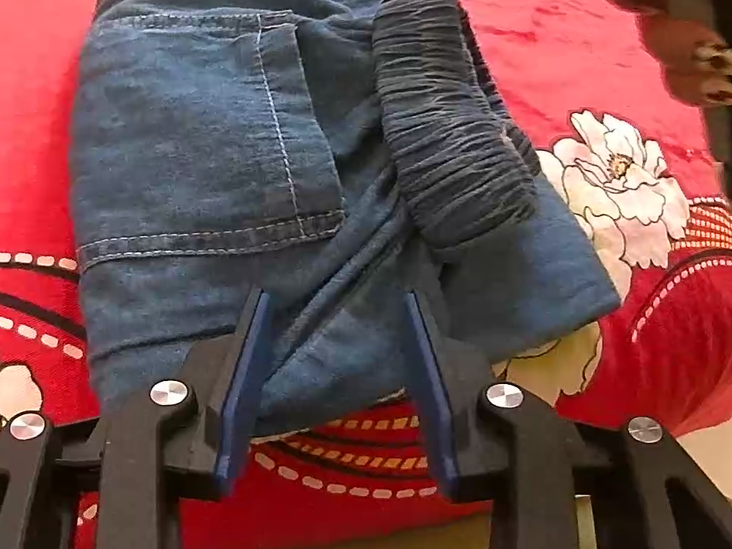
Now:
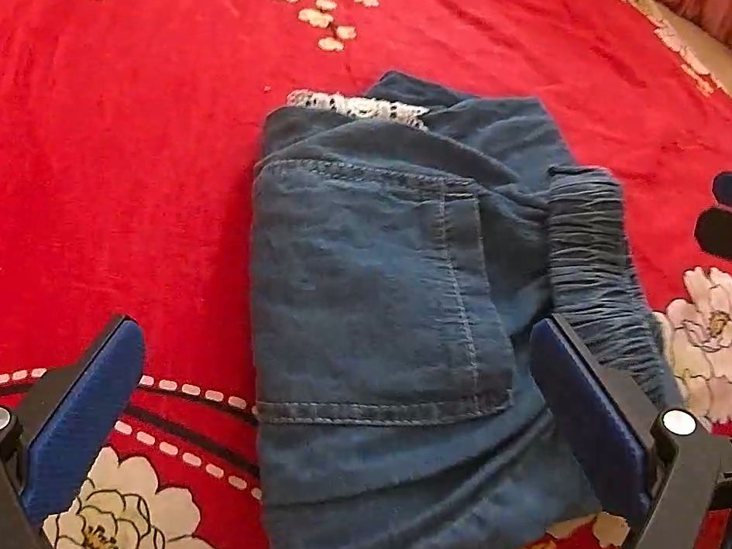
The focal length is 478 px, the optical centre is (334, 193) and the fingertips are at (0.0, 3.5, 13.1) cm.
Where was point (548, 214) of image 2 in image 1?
[373, 31]
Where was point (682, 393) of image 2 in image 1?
[584, 229]
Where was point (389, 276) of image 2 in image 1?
[198, 101]
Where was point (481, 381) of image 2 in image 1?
[301, 199]
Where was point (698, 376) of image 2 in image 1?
[602, 215]
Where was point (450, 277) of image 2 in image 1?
[266, 97]
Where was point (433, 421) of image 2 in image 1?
[252, 249]
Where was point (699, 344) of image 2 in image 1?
[599, 185]
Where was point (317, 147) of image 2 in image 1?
[135, 5]
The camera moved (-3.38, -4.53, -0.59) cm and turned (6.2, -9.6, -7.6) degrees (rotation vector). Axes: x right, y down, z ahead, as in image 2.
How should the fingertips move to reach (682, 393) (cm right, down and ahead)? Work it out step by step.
In image 1: (584, 229)
Lens distortion: too large to triangulate
Depth ≈ 17.6 cm
Right of the camera ≈ 17.4 cm
Down from the camera ≈ 10.0 cm
From the fingertips = (right, down, depth) - fingertips = (17.4, 10.0, 17.6) - (0.0, 3.5, 13.1) = (17.4, 6.5, 4.5) cm
Between the fingers? no
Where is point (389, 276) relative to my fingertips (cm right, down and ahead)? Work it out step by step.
In image 1: (198, 101)
Lens distortion: small
With the camera's turn undone = (198, 101) rotated by (-6.2, 9.6, 7.6) degrees = (292, 145)
Parallax in y = 145 - 276 = -131 px
Pixels from centre = 145 - 193 = -48 px
Depth = (focal length × move down - pixels from centre × move ahead) / parallax = (478 × (-4.53) - (-48) × (-0.59)) / (-131) = (-2165.34 - 28.32) / (-131) = -2193.66 / (-131) = 16.7 cm
Right of the camera = (x - centre x) × depth / focal length = (389 - 334) × 16.7 / 478 = 1.9 cm
Down from the camera = (y - centre y) × depth / focal length = (276 - 193) × 16.7 / 478 = 2.9 cm
From the fingertips = (right, down, depth) - fingertips = (1.9, 2.9, 16.7) - (0.0, 3.5, 13.1) = (1.9, -0.6, 3.6) cm
Between the fingers? no
